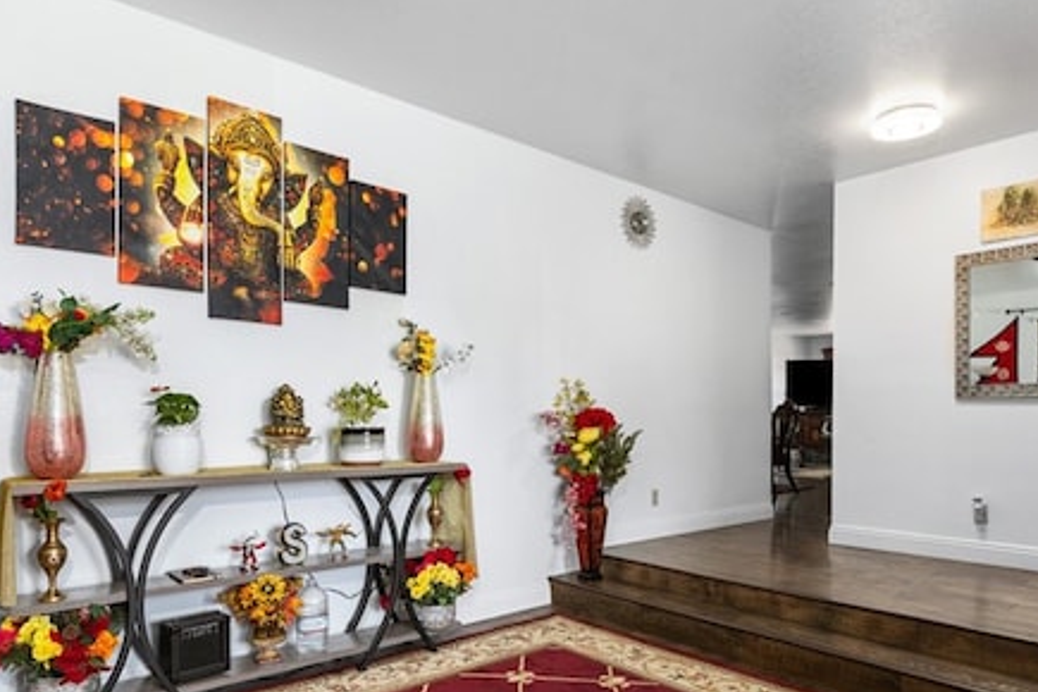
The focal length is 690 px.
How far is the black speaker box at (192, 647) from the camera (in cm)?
271.5
